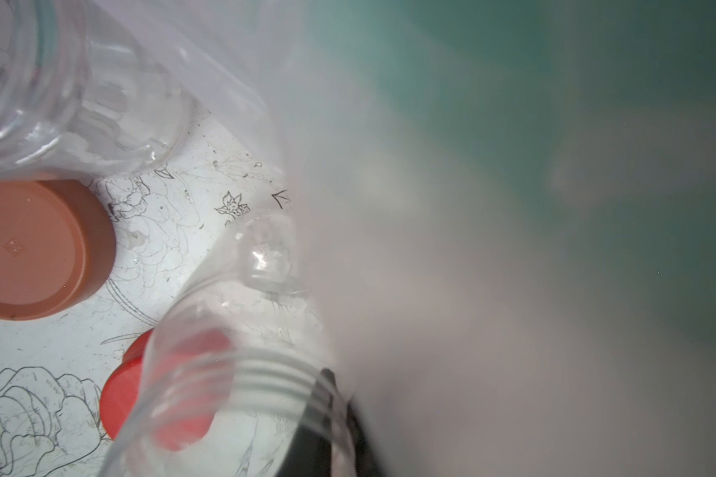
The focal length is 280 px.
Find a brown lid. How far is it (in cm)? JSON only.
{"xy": [28, 232], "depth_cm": 15.8}
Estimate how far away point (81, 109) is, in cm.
9.2
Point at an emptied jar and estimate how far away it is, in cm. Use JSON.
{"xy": [65, 104], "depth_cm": 8.6}
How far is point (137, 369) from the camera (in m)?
0.17
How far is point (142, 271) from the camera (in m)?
0.19
